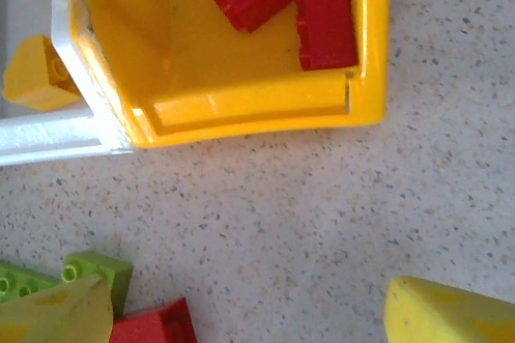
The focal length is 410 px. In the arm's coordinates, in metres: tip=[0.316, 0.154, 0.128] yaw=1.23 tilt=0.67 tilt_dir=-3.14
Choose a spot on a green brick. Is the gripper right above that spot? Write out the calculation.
Green brick: at (84, 263)
Spot straight below the gripper: (306, 253)
Offset right in the image ~ -0.115 m
Offset up in the image ~ -0.005 m
Image right, in the arm's axes = (cos(yaw), sin(yaw)) = (cos(1.23), sin(1.23)) = (0.334, 0.942)
Image up, in the arm's axes = (-sin(yaw), cos(yaw)) = (-0.942, 0.334)
Move = offset right * image right + offset up * image up = -0.115 * (0.334, 0.942) + (-0.005) * (-0.942, 0.334) = (-0.034, -0.110) m
New position = tip + move = (0.316, 0.154) + (-0.034, -0.110) = (0.282, 0.044) m
Distance to move = sqrt((-0.034)**2 + (-0.110)**2) = 0.115 m
Lined up (within 0.02 m)? 0.115 >= 0.02, so no
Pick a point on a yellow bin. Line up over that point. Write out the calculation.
Yellow bin: at (180, 77)
Spot straight below the gripper: (306, 253)
Offset right in the image ~ -0.066 m
Offset up in the image ~ 0.097 m
Image right, in the arm's axes = (cos(yaw), sin(yaw)) = (cos(1.23), sin(1.23)) = (0.334, 0.942)
Image up, in the arm's axes = (-sin(yaw), cos(yaw)) = (-0.942, 0.334)
Move = offset right * image right + offset up * image up = -0.066 * (0.334, 0.942) + 0.097 * (-0.942, 0.334) = (-0.113, -0.030) m
New position = tip + move = (0.316, 0.154) + (-0.113, -0.030) = (0.203, 0.124) m
Distance to move = sqrt((-0.113)**2 + (-0.030)**2) = 0.117 m
Lined up before the move (within 0.02 m)? 0.117 >= 0.02, so no
